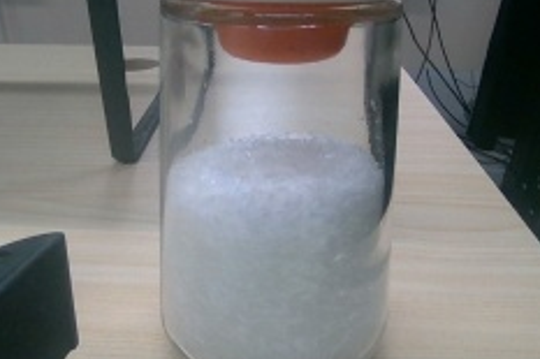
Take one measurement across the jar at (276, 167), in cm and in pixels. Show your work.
True size: about 5.7 cm
Endpoints: (161, 167), (392, 167)
Size in pixels = 392 - 161 = 231 px
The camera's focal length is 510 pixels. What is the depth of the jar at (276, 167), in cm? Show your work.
Depth = focal length * true size / size in pixels = 510 * 5.7 / 231 = 12.6 cm
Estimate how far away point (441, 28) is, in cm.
148.2
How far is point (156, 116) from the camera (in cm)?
33.7
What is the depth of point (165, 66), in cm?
11.6
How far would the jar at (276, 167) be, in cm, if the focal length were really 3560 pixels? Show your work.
Depth = focal length * true size / size in pixels = 3560 * 5.7 / 231 = 87.8 cm
